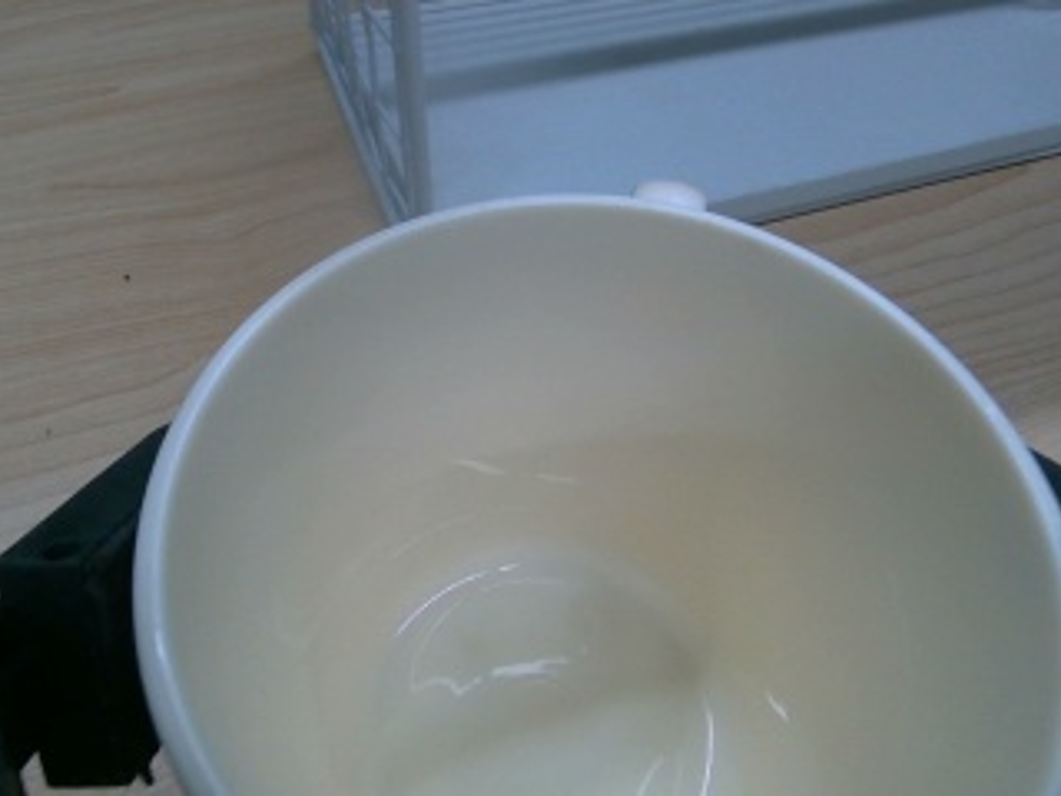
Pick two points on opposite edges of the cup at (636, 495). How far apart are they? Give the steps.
Actual size ≈ 8.6 cm
Opposite edges: (147, 495), (1052, 495)
Size in pixels = 1052 - 147 = 905 px
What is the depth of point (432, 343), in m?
0.093
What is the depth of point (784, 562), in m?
0.096
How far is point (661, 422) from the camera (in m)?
0.101
